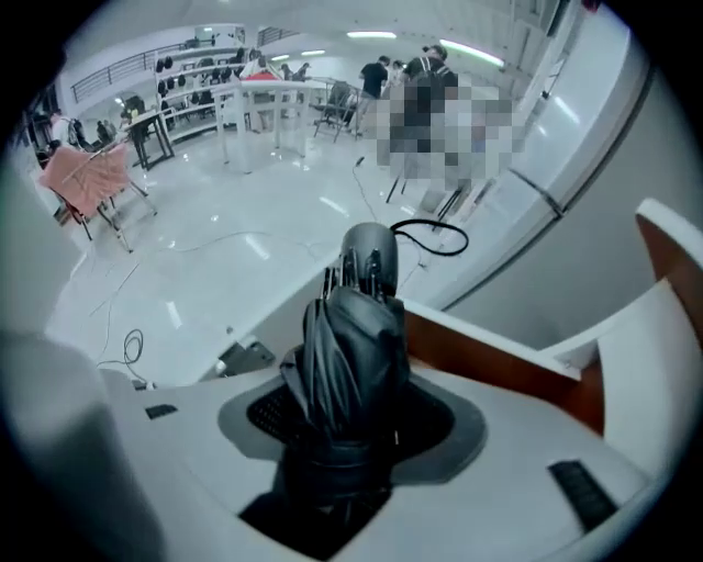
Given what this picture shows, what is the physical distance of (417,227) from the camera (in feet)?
4.110

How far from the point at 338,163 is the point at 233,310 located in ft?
6.071

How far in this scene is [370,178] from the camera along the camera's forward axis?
159.4cm

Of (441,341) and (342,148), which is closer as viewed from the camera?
(441,341)

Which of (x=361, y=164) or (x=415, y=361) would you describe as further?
(x=361, y=164)

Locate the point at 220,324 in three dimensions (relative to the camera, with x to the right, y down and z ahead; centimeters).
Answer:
(-57.5, 18.8, 59.3)

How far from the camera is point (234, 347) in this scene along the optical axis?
10.2 cm

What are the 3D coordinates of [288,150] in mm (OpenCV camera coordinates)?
(-796, -1605, 1656)

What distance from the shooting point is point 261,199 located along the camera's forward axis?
3.480ft

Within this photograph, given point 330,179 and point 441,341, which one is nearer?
point 441,341

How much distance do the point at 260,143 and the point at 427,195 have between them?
2.239 meters

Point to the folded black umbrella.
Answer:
(349, 340)

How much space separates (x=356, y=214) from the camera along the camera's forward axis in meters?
1.168

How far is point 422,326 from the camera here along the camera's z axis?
6.36 inches

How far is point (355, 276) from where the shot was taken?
101 millimetres

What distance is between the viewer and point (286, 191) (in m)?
1.162

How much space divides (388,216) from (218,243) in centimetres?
118.7

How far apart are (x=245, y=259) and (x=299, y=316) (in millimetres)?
826
